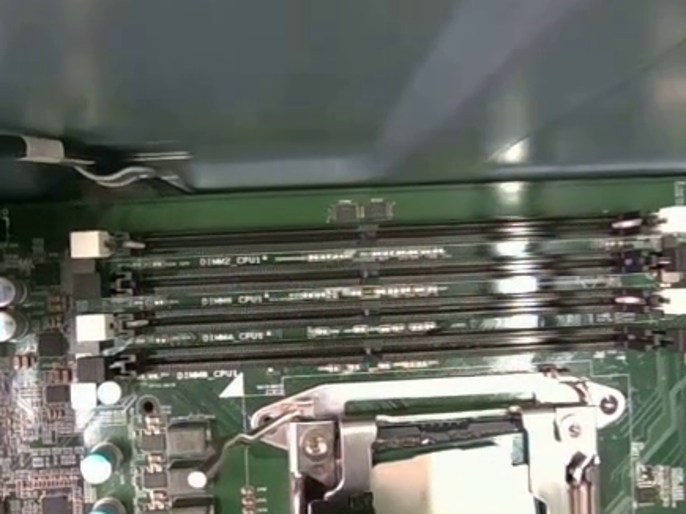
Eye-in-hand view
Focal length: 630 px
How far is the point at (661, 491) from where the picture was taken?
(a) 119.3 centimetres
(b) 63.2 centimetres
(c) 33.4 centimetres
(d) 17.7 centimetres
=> (d)
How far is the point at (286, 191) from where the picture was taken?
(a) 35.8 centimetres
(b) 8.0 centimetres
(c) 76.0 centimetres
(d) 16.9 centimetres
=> (d)
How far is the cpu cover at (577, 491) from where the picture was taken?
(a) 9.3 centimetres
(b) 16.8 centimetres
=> (b)
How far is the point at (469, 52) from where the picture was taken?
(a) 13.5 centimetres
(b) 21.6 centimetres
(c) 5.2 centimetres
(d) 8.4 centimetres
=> (d)
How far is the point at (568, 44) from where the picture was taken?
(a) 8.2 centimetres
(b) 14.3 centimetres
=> (a)
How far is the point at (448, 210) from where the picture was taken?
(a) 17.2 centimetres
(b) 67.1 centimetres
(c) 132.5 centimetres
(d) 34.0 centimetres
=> (a)
